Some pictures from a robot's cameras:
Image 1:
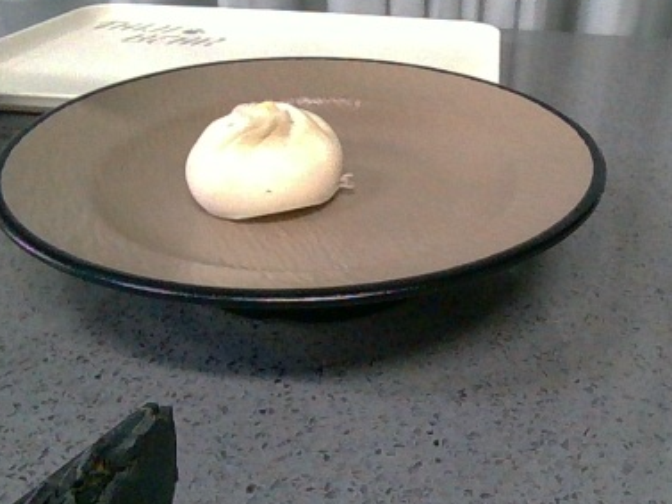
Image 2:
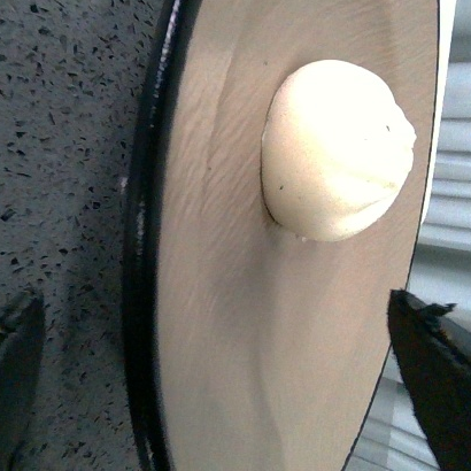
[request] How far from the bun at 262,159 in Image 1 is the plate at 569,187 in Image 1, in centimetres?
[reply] Around 10.8 centimetres.
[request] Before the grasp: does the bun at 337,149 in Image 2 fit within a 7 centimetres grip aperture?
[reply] Yes.
